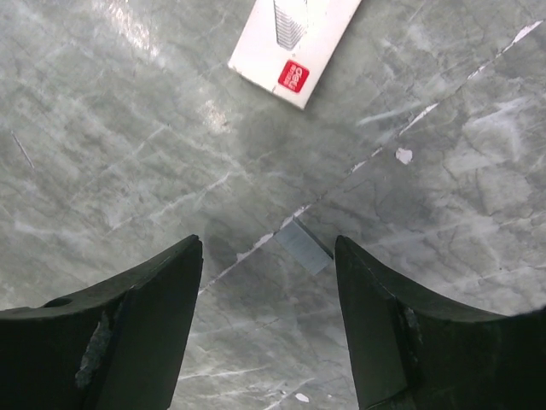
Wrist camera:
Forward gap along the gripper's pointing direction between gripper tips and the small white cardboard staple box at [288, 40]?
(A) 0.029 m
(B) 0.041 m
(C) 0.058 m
A
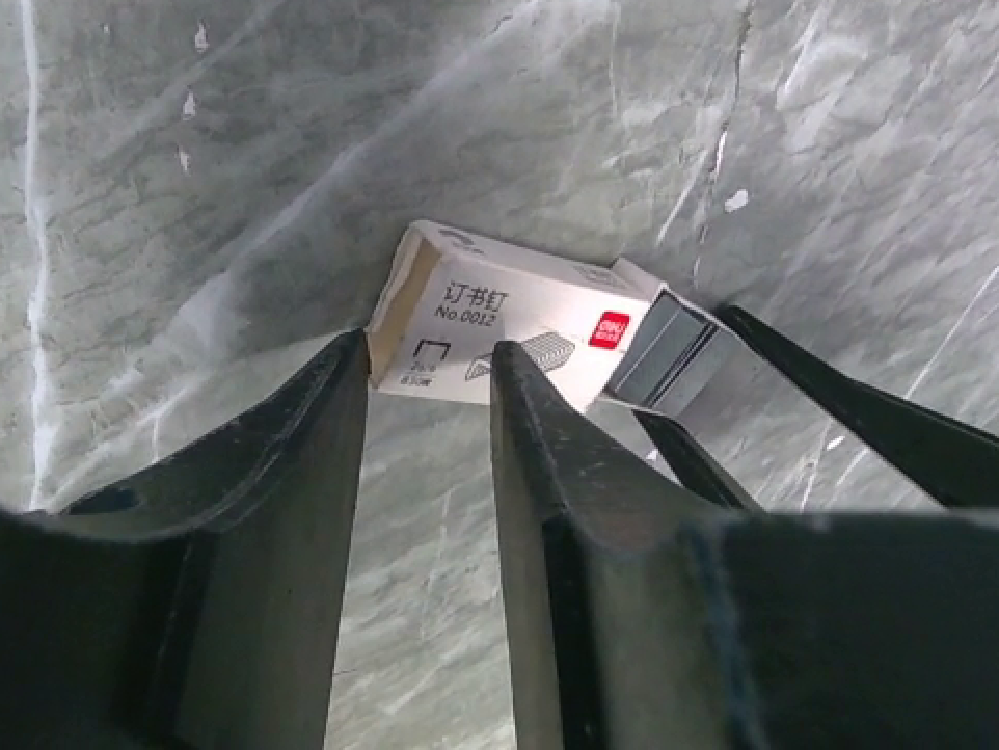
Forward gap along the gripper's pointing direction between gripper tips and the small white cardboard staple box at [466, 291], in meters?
0.009 m.
